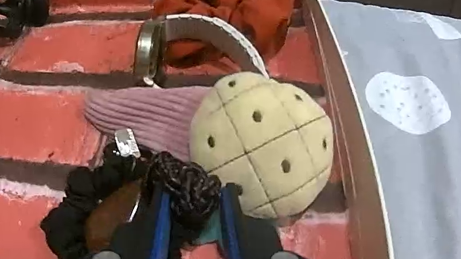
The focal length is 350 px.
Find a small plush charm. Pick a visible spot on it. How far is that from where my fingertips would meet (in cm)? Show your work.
Where the fingertips would meet: pixel (195, 198), depth ≈ 12.9 cm
Small plush charm: pixel (257, 132), depth ≈ 13.0 cm
Forward = object depth - fingertip depth = 13.0 - 12.9 = 0.1 cm
Right of the fingertips ≈ 2.3 cm
Down from the fingertips ≈ -2.5 cm
Straight-line distance = √(forward² + right² + down²) = √(0.1² + 2.3² + (-2.5)²) = 3.4 cm
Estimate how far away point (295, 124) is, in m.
0.13
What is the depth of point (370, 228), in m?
0.12
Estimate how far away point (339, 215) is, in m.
0.14
